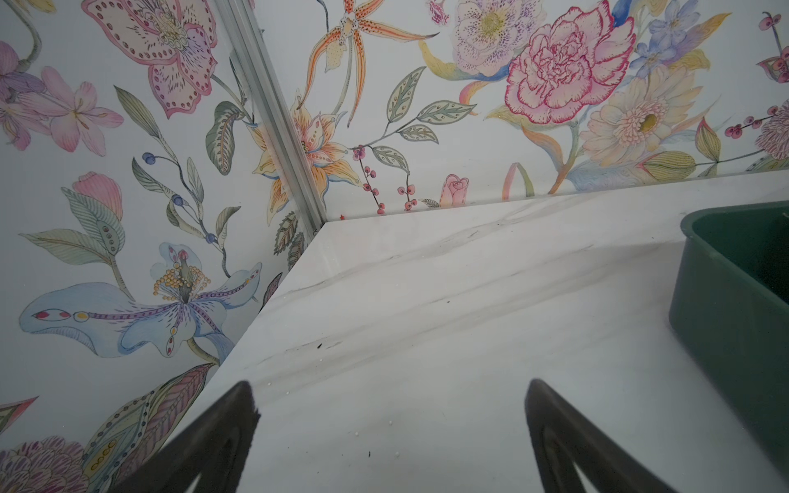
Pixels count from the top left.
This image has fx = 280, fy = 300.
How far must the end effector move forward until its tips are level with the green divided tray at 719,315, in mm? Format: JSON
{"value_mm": 66}
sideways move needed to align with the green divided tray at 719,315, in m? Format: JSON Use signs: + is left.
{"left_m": -0.201}
